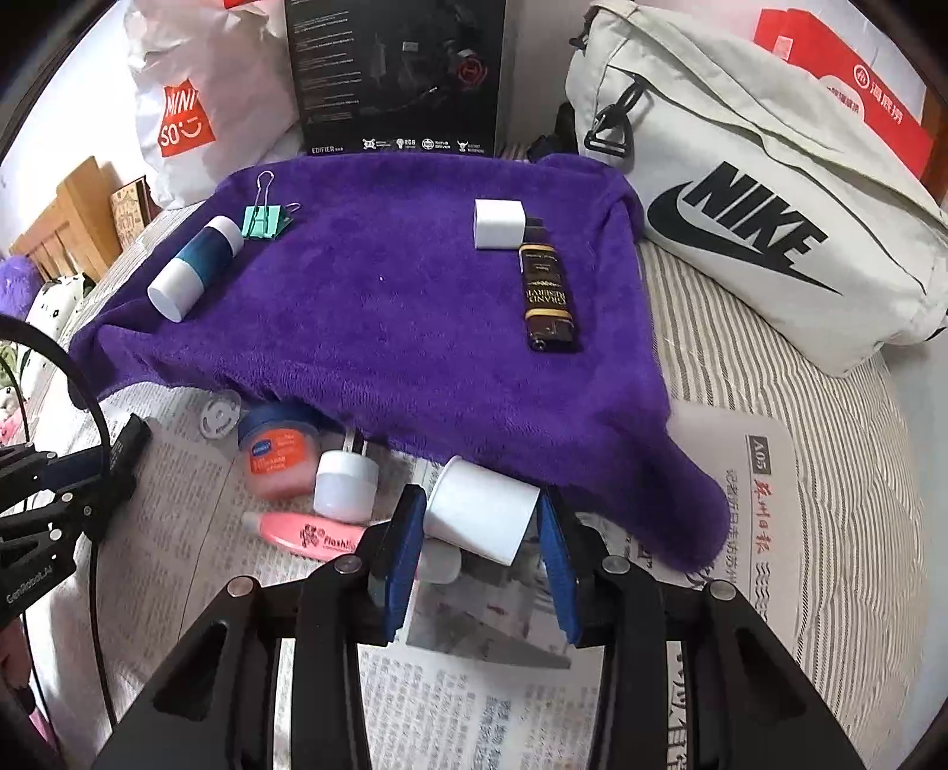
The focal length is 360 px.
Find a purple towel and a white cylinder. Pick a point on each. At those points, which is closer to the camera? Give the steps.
Purple towel: at (373, 314), depth ≈ 17.9 cm
White cylinder: at (479, 509), depth ≈ 11.1 cm
Compare the depths: 11.1 < 17.9
Closer: white cylinder
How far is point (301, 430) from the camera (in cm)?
12.9
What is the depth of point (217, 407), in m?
0.133
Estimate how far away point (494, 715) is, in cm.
9.3
